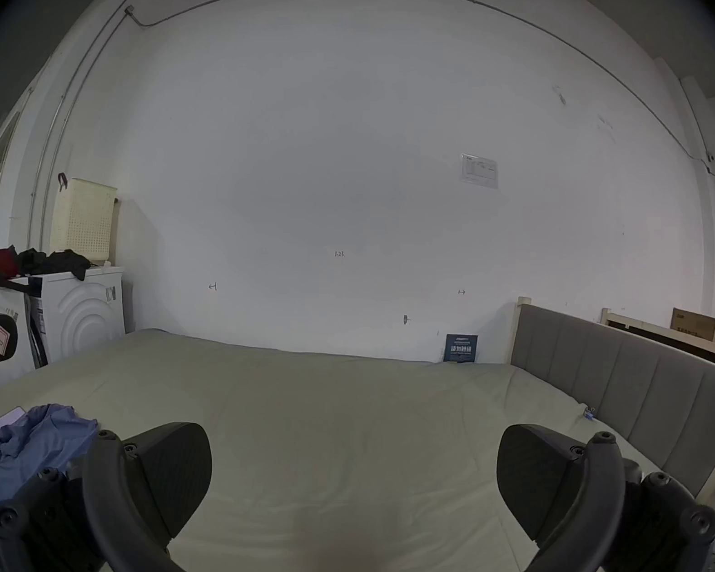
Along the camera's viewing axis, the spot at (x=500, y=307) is 1.30 m out.
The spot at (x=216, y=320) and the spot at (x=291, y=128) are 1.03 m apart.
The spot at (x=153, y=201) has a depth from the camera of 1.07 m.
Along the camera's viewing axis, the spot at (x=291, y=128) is 1.12 m out.
